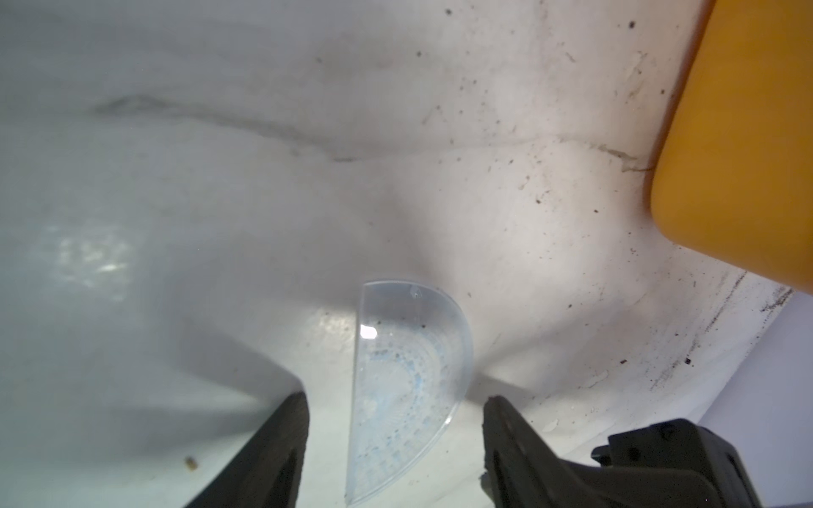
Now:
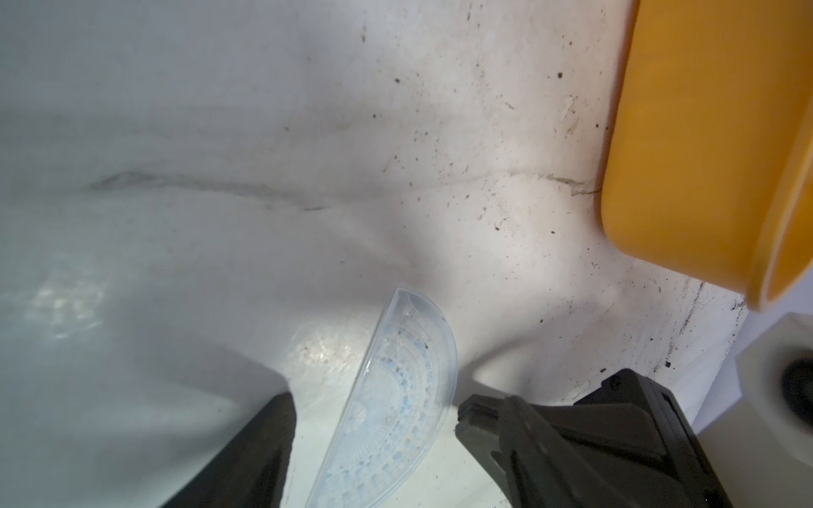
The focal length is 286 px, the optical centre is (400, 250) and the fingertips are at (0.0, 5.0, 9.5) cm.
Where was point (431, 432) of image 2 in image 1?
[441, 424]
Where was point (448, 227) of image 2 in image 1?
[487, 195]
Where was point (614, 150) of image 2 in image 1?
[677, 123]
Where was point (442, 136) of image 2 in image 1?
[492, 86]
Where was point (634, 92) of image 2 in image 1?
[713, 53]
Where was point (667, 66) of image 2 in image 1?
[761, 20]
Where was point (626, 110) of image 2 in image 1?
[700, 75]
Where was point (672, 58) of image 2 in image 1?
[769, 10]
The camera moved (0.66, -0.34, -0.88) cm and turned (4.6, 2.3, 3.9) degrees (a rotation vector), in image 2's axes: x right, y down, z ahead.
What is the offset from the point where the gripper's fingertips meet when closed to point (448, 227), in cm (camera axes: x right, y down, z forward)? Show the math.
In image 1: (487, 195)
Lens distortion: small
With the camera's turn undone = (487, 195) rotated by (-4.6, -2.3, -3.9) degrees = (471, 214)
Shift in x = 471 - 448 = 23 px
Pixels from centre = 471 - 400 = 71 px
Depth = (focal length · move right - pixels from centre · move ahead) / shift = (286 · 0.66 - 71 · (-0.88)) / 23 = (188.76 - (-62.48)) / 23 = 251.24 / 23 = 10.9 cm
Right of the camera = (x - centre x) · depth / focal length = (448 - 400) · 10.9 / 286 = 1.8 cm
Down from the camera = (y - centre y) · depth / focal length = (227 - 250) · 10.9 / 286 = -0.9 cm
Offset = (right, down, depth) - fingertips = (1.8, -0.9, 10.9) - (0.0, 5.0, 9.5) = (1.8, -5.9, 1.4) cm
Between the fingers? no
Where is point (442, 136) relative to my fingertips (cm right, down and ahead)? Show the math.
In image 1: (492, 86)
Lens distortion: small
With the camera's turn undone = (492, 86) rotated by (-4.6, -2.3, -3.9) degrees = (466, 112)
Shift in x = 466 - 442 = 24 px
Pixels from centre = 466 - 400 = 66 px
Depth = (focal length · move right - pixels from centre · move ahead) / shift = (286 · 0.66 - 66 · (-0.88)) / 24 = (188.76 - (-58.08)) / 24 = 246.84 / 24 = 10.3 cm
Right of the camera ≈ 1.5 cm
Down from the camera ≈ -3.9 cm
Offset = (right, down, depth) - fingertips = (1.5, -3.9, 10.3) - (0.0, 5.0, 9.5) = (1.5, -8.9, 0.8) cm
Between the fingers? no
